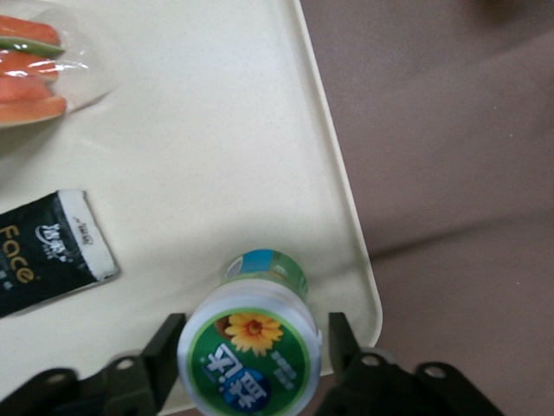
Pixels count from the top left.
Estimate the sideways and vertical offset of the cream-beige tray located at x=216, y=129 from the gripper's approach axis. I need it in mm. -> 28 mm left and 94 mm up.
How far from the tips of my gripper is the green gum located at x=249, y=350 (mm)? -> About 35 mm.
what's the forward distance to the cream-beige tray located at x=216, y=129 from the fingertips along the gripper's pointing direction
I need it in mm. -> About 54 mm.
